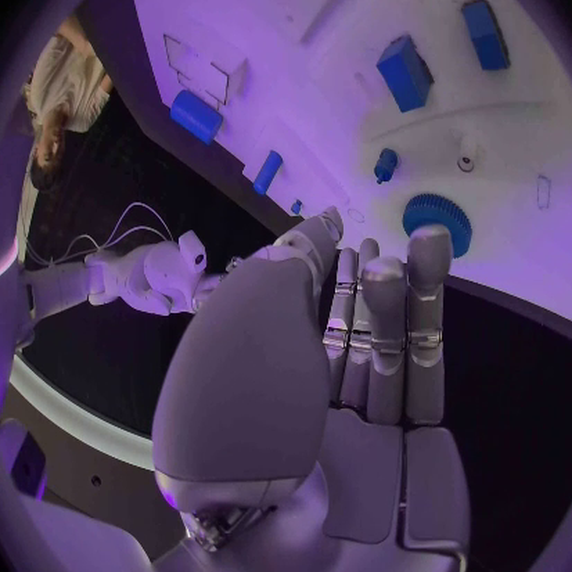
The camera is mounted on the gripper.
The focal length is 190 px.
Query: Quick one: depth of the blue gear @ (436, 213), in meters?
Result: Maybe 0.108 m.
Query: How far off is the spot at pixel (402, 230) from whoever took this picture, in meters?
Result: 0.172 m from the camera.
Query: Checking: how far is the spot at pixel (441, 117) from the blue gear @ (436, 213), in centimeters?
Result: The distance is about 6.7 cm.
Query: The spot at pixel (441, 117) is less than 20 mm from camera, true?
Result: No.
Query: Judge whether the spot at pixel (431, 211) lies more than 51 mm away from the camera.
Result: Yes.
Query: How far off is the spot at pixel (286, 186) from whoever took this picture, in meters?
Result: About 0.241 m from the camera.
